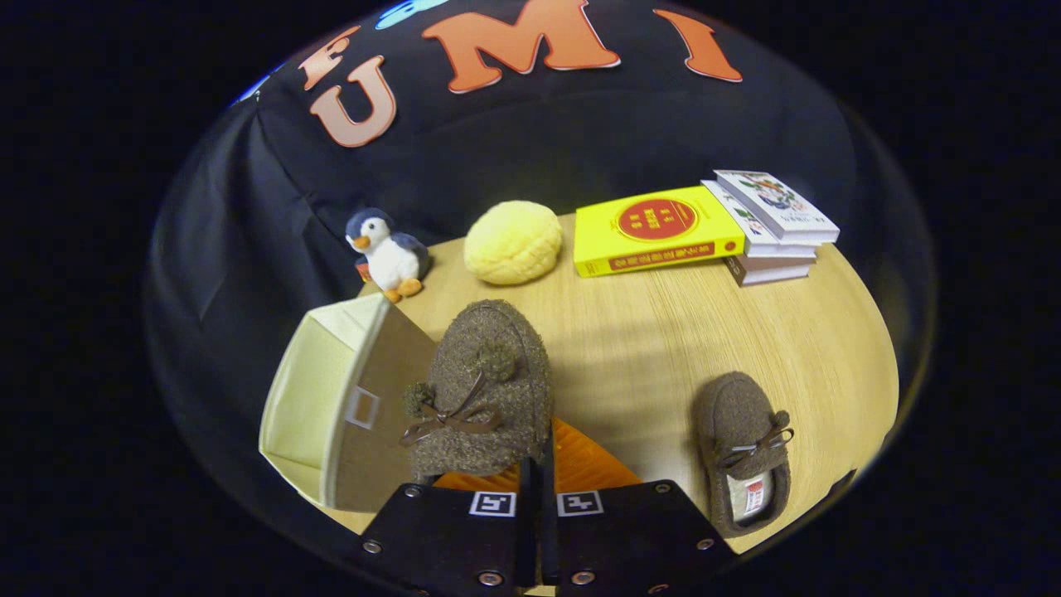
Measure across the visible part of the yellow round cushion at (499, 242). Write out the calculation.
True size ≈ 15.3 cm
Endpoints: (464, 242), (563, 242)
Apparent size = 563 - 464 = 99 px
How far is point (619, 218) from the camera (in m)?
0.422
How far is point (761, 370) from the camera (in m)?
0.234
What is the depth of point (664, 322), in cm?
32.1
